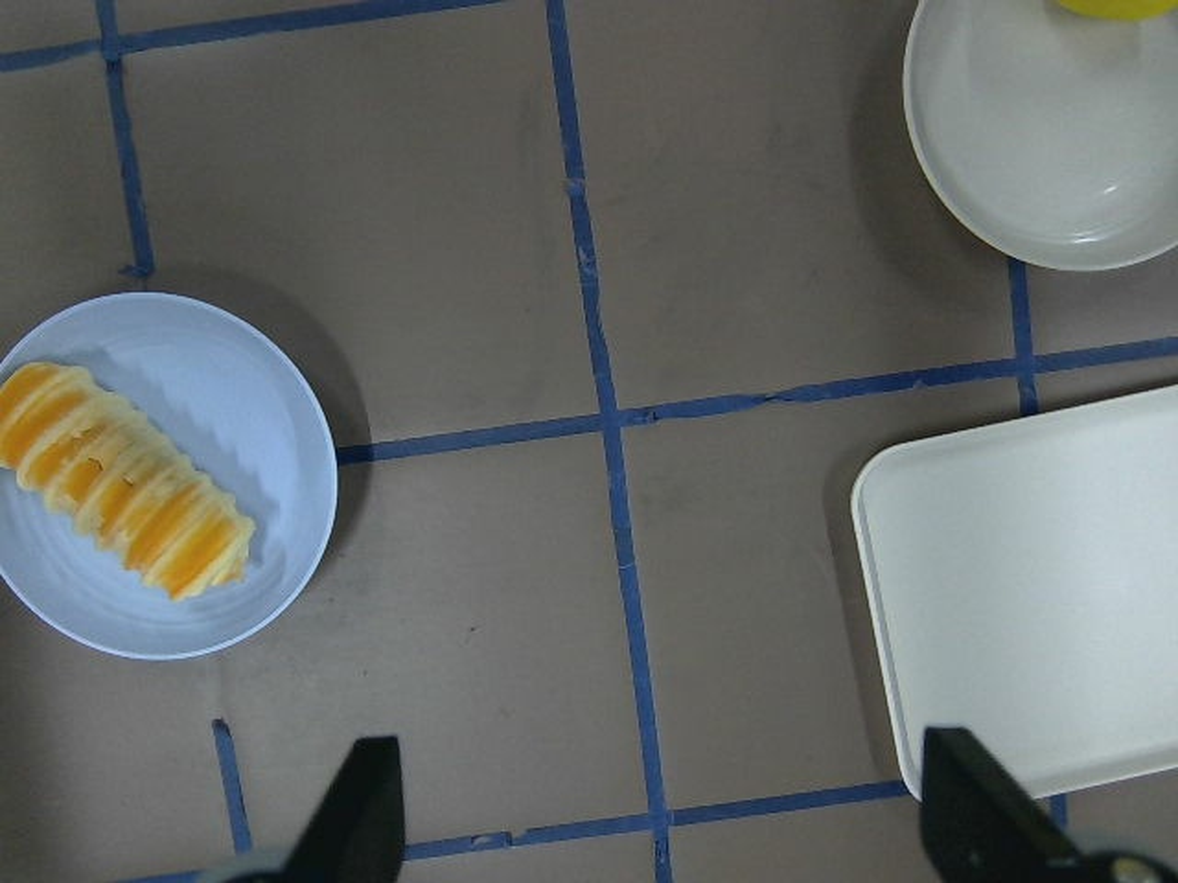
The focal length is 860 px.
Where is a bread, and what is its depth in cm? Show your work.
Pixel: (80, 446)
Edges: (80, 532), (160, 433)
Apparent size = √((160 - 80)² + (532 - 433)²) = 127 px
Physical size ≈ 6.4 cm
Depth = focal length · physical size / apparent size = 860 · 6.4 / 127 = 43.3 cm
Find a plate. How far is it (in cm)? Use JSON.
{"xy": [197, 368], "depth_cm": 47.9}
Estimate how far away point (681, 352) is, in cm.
48.4
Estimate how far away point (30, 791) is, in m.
0.505
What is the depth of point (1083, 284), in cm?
48.3
